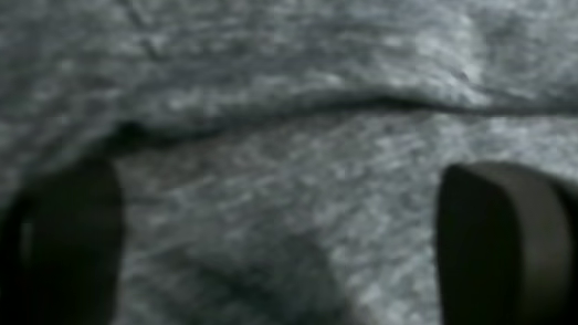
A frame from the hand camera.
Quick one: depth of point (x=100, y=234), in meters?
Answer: Its depth is about 0.094 meters.
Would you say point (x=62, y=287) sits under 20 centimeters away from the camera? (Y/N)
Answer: Y
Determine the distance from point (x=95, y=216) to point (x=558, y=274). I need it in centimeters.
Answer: About 6.7 centimeters.
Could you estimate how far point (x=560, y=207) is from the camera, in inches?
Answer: Somewhere near 3.1 inches.
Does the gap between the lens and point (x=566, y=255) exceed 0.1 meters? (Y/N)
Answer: N
